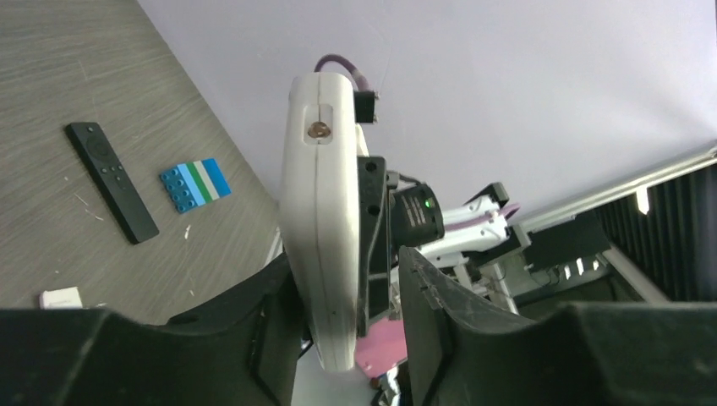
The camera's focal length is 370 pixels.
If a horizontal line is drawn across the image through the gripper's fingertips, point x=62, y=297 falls below it.
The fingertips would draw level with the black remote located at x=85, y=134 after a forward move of 241mm.
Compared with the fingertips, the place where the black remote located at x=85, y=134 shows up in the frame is higher.
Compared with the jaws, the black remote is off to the left.
